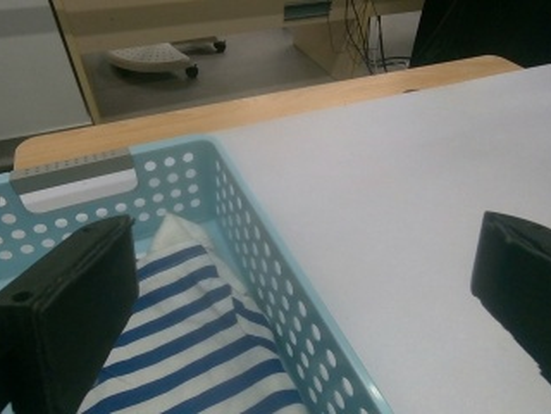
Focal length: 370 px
In camera coordinates, the spot at (390, 368) has a depth of 25.1 centimetres.
The camera sees the spot at (498, 382) at a depth of 24.9 centimetres.
From the viewpoint of this photo, the spot at (364, 383) is 16.3 centimetres away.
